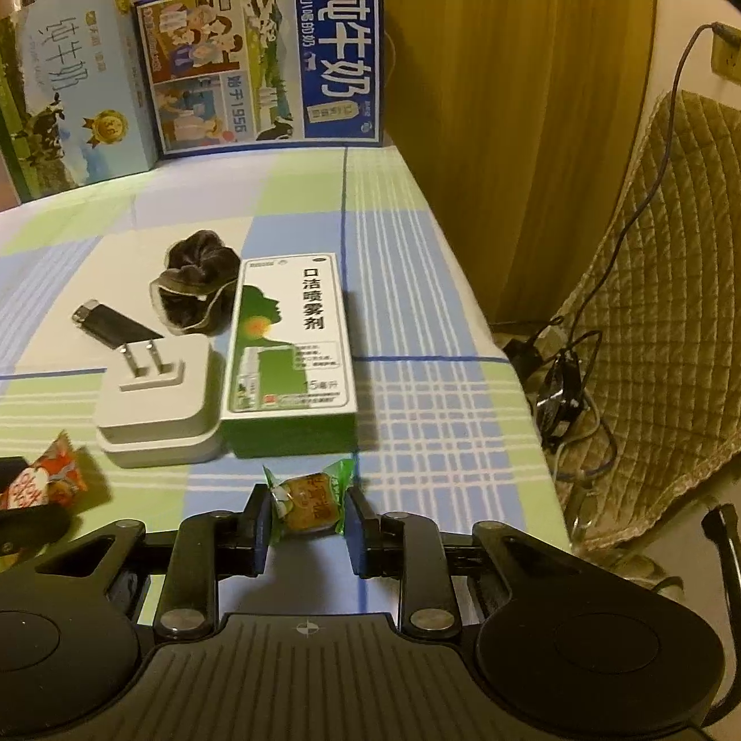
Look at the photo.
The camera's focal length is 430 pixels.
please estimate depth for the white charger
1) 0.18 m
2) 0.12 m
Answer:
1
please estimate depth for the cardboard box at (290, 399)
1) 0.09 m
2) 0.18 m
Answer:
2
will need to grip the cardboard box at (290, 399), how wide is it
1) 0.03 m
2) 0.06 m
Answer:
2
